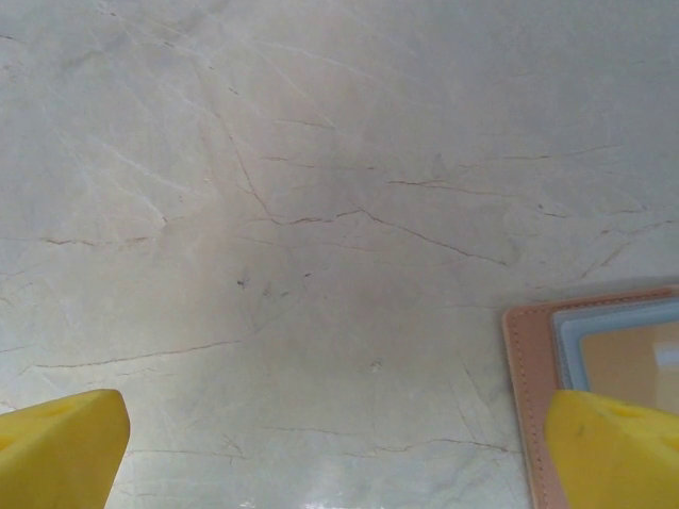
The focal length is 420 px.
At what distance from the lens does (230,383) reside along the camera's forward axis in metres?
0.164

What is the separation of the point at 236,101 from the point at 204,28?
0.128ft

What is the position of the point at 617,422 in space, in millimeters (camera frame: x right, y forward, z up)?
(49, 74, -30)

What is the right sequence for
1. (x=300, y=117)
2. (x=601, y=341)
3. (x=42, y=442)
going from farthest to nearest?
(x=300, y=117)
(x=601, y=341)
(x=42, y=442)

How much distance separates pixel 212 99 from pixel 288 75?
0.114ft

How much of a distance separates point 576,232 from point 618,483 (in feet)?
0.349

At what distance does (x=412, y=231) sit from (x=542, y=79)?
0.262 ft

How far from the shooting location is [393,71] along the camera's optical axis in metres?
0.173

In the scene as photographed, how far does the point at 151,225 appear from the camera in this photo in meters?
0.176

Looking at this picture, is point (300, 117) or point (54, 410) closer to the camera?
point (54, 410)

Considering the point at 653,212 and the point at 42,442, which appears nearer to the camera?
the point at 42,442

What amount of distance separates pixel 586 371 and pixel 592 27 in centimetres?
13.4

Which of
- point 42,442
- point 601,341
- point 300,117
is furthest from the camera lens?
point 300,117

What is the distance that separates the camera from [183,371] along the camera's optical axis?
16.7cm

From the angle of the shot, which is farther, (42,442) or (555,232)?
(555,232)

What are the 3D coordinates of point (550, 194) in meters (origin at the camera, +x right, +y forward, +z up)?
(0.081, 0.161, 0.023)

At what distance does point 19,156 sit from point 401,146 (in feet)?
0.562

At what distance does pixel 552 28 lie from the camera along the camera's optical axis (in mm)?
168

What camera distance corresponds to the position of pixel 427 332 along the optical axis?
0.159m

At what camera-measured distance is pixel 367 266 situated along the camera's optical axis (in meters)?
0.164

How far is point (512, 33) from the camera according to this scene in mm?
169

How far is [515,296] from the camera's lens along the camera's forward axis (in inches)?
6.20

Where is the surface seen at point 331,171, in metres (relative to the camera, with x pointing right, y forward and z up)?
(-0.003, 0.170, 0.034)
